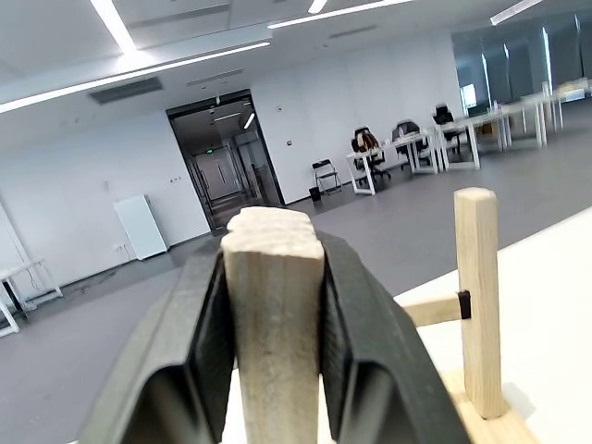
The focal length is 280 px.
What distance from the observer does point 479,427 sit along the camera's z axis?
0.845 ft

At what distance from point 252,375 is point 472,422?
0.294 meters

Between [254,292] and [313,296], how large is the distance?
0.046 ft

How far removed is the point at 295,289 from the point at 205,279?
0.83 inches

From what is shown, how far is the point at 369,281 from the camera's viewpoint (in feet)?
0.207

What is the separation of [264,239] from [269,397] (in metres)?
0.043

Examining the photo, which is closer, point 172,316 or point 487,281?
point 172,316

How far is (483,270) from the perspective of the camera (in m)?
0.216

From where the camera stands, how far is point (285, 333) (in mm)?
71

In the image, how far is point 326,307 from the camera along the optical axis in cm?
6.4

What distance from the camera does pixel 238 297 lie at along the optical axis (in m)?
0.069

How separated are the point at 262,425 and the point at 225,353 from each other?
0.094ft

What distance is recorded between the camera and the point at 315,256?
2.53 inches

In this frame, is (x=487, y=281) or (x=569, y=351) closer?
(x=487, y=281)

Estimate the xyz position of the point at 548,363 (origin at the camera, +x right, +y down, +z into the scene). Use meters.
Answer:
(0.301, 0.154, 0.326)

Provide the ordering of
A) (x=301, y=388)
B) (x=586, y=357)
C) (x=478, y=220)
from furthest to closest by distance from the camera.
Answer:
(x=586, y=357), (x=478, y=220), (x=301, y=388)

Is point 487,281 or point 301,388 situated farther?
point 487,281

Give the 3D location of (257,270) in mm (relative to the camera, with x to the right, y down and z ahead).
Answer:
(-8, 9, 66)

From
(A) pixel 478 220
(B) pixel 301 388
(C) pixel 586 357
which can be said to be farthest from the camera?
(C) pixel 586 357

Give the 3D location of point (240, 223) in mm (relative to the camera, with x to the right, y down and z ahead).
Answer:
(-15, -3, 80)

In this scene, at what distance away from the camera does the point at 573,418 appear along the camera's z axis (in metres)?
0.259

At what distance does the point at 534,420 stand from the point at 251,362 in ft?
1.139

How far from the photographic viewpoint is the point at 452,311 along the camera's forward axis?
0.785ft
